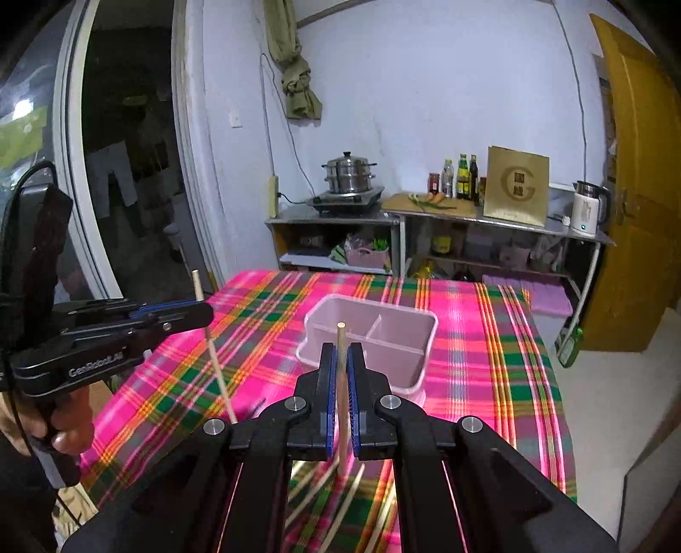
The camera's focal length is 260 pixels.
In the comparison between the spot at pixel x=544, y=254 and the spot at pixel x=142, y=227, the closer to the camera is the spot at pixel x=544, y=254.
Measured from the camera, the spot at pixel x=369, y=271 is 1.33 m away.
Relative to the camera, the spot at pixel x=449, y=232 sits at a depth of 1.37 m.
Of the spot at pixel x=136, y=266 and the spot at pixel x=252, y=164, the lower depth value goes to the spot at pixel x=252, y=164.
